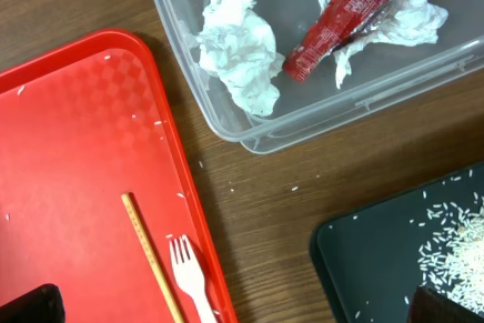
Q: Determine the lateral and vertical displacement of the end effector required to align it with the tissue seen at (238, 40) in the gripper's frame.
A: 0.1 cm right; 4.6 cm up
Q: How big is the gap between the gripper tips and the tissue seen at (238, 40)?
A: 24.9 cm
